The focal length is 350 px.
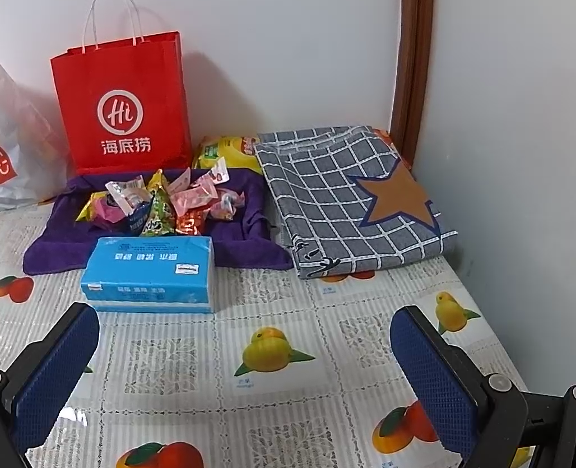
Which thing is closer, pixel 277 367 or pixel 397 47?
pixel 277 367

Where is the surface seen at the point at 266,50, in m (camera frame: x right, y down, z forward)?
(-0.035, -0.359, 0.611)

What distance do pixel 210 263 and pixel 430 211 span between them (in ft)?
1.153

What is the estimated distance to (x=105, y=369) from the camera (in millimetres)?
322

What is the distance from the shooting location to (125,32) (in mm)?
523

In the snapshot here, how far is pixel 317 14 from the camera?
583 mm

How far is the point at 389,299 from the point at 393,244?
0.092 m

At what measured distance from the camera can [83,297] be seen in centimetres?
39.5

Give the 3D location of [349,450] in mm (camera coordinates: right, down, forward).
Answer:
(65, 207, 281)

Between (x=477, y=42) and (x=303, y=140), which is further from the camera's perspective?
(x=303, y=140)

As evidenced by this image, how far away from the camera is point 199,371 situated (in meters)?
0.337

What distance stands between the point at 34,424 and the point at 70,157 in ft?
2.192

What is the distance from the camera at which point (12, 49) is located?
0.463m

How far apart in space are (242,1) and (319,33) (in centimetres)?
16.8

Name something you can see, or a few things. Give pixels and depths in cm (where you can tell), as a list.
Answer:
- yellow chip bag [227, 152]
- blue tissue pack [149, 275]: 36.4 cm
- fruit-print tablecloth [266, 387]: 33.0 cm
- purple towel [48, 241]: 41.7 cm
- folded grey checked cloth [351, 197]: 57.2 cm
- red paper bag [121, 101]: 49.8 cm

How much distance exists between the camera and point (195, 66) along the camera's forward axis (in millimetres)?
601

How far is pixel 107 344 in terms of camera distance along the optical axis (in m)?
0.347
